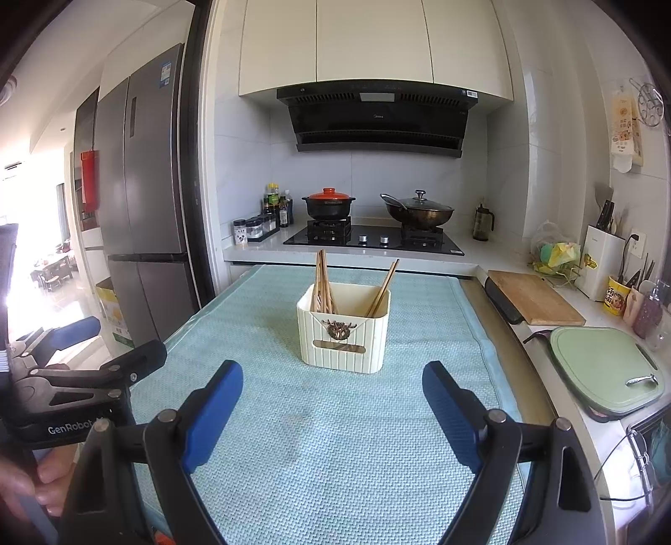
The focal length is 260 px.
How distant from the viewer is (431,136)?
1064 millimetres

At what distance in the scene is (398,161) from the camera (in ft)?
4.142

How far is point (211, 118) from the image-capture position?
77.3 cm

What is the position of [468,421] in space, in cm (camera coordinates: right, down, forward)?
(4.8, 4.7, 7.3)

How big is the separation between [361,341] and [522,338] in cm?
40.2

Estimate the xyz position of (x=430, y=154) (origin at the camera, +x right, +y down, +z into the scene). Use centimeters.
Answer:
(54.7, -74.7, 120.6)

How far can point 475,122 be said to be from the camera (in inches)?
41.56

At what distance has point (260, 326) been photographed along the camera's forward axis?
620mm

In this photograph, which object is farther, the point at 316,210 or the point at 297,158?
the point at 297,158

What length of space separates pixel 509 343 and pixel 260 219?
1.102 meters

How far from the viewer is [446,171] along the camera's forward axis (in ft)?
4.020

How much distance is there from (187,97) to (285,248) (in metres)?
0.796

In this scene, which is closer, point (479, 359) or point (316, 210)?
point (479, 359)

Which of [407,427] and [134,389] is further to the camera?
[134,389]

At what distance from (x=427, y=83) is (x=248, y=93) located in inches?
31.81

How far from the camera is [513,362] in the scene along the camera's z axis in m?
0.457

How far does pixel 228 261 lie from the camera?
3.492 ft

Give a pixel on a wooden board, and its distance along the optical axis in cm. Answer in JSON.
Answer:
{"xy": [533, 302], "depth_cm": 52.8}

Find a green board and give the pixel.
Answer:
(604,369)
